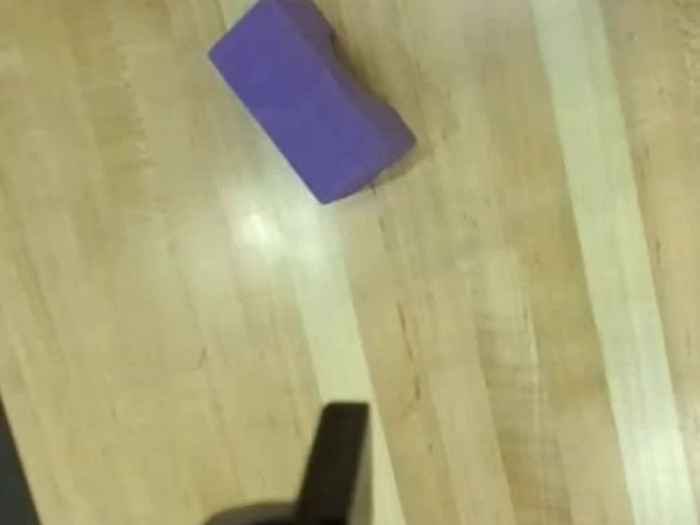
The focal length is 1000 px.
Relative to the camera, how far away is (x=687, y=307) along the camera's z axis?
39.5 centimetres

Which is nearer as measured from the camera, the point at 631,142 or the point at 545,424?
the point at 631,142

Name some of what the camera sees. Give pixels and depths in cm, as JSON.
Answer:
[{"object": "purple block", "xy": [311, 101], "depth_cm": 39.6}]

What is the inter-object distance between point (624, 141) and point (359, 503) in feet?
0.97

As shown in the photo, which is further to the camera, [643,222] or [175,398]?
[175,398]

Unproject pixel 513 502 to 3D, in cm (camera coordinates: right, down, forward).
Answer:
(7.4, 10.8, 44.0)

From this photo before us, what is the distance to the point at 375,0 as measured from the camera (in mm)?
421

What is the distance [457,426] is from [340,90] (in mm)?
157

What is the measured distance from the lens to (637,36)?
384mm

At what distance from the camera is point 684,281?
394 millimetres

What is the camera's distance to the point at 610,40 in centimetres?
38.8

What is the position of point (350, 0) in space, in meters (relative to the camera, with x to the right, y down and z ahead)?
(0.001, -0.108, 0.425)

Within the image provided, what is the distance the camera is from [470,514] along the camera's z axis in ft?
1.48

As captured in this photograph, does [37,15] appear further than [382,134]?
Yes

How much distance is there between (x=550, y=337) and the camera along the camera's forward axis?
1.377ft

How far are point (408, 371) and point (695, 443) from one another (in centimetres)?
12.9

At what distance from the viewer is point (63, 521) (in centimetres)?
53.6

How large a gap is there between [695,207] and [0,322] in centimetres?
34.4
